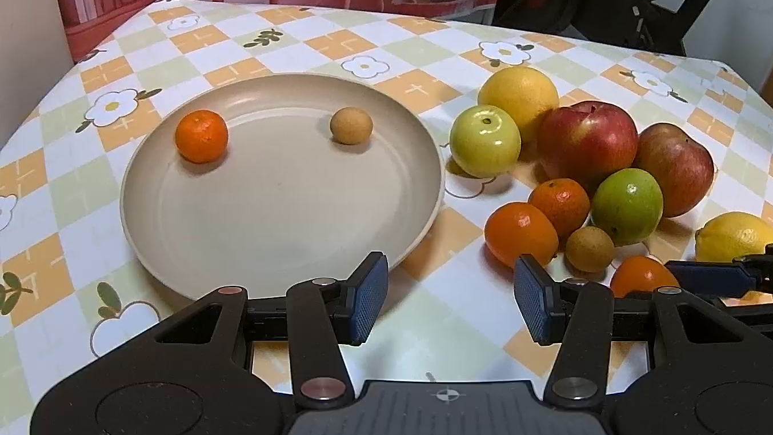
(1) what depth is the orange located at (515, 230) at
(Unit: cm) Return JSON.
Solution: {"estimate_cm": 21.8}
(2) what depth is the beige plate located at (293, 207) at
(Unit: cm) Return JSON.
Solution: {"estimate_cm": 23.8}
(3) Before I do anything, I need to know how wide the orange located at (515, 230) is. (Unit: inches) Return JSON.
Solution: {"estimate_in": 1.6}
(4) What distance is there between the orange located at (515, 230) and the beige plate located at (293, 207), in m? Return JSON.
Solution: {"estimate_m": 0.127}
